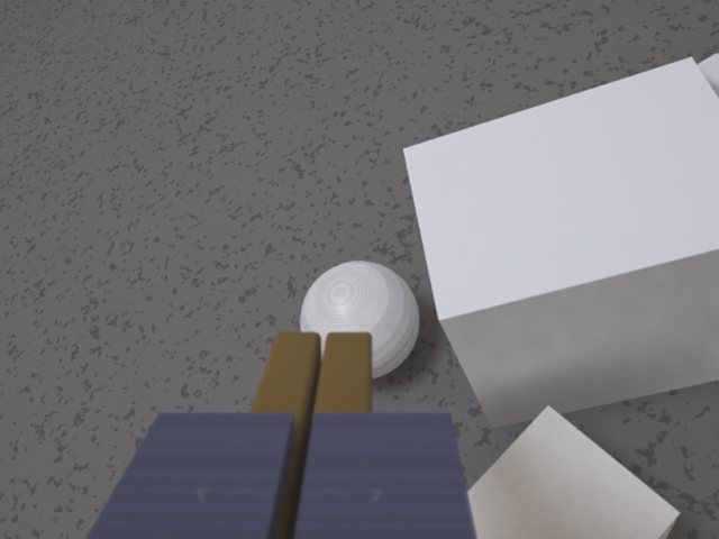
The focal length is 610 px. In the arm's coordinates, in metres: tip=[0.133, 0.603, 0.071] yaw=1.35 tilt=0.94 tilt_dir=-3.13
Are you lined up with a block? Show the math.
Block: pixel (579, 245)
Spot straight below the gripper: (449, 485)
Offset right in the picture ≈ 0.054 m
Offset up in the picture ≈ 0.035 m
Picture right, in the arm's axes = (cos(yaw), sin(yaw)) = (cos(1.35), sin(1.35)) = (0.219, 0.976)
Picture up, in the arm's axes = (-sin(yaw), cos(yaw)) = (-0.976, 0.219)
Move = offset right · picture right + offset up · picture up = 0.054 · (0.219, 0.976) + 0.035 · (-0.976, 0.219) = (-0.022, 0.060) m
Target = tip + move = (0.133, 0.603) + (-0.022, 0.060) = (0.111, 0.663) m
Length of the move = √((-0.022)² + 0.060²) = 0.064 m
Lined up (within 0.02 m)? 0.064 ≥ 0.02, so no
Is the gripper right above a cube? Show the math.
Cube: pixel (564, 491)
Spot straight below the gripper: (449, 485)
Offset right in the picture ≈ 0.040 m
Offset up in the picture ≈ -0.014 m
Picture right, in the arm's axes = (cos(yaw), sin(yaw)) = (cos(1.35), sin(1.35)) = (0.219, 0.976)
Picture up, in the arm's axes = (-sin(yaw), cos(yaw)) = (-0.976, 0.219)
Move = offset right · picture right + offset up · picture up = 0.040 · (0.219, 0.976) + (-0.014) · (-0.976, 0.219) = (0.022, 0.036) m
Target = tip + move = (0.133, 0.603) + (0.022, 0.036) = (0.155, 0.639) m
Length of the move = √(0.022² + 0.036²) = 0.042 m
Lined up (within 0.02 m)? 0.042 ≥ 0.02, so no
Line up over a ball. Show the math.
Ball: pixel (364, 309)
Spot straight below the gripper: (449, 485)
Offset right in the picture ≈ -0.018 m
Offset up in the picture ≈ 0.052 m
Picture right, in the arm's axes = (cos(yaw), sin(yaw)) = (cos(1.35), sin(1.35)) = (0.219, 0.976)
Picture up, in the arm's axes = (-sin(yaw), cos(yaw)) = (-0.976, 0.219)
Move = offset right · picture right + offset up · picture up = -0.018 · (0.219, 0.976) + 0.052 · (-0.976, 0.219) = (-0.055, -0.006) m
Target = tip + move = (0.133, 0.603) + (-0.055, -0.006) = (0.078, 0.597) m
Length of the move = √((-0.055)² + (-0.006)²) = 0.055 m
Lined up to begin with (within 0.02 m)? 0.055 ≥ 0.02, so no
